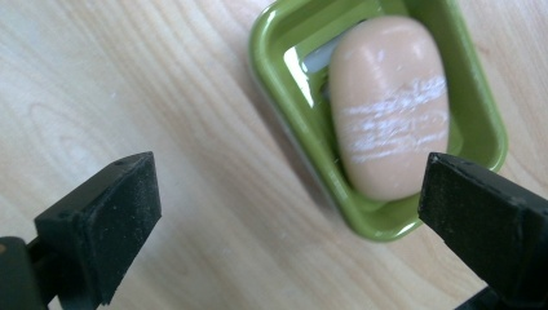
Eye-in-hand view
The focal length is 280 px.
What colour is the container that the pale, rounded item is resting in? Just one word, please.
Green.
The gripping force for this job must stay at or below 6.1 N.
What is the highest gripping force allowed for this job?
The highest gripping force allowed is 6.1 N.
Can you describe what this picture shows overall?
A green rectangular dish with rounded corners sits on a light wood-grain surface, holding a smooth, pale pinkish-beige object that looks like a bar of soap. Two dark gripper fingers reach in from the left and right edges of the view.
Depth estimate for the spot at (542,107), please.
About 7 in.
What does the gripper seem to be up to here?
It seems to be positioned with its jaws open to pick up or place an item on the table.
depth of the soap dish seen at (291,109)
5 in, roughly.
Please report the distance between the lens and the spot at (179,122).
The depth is 6 in.
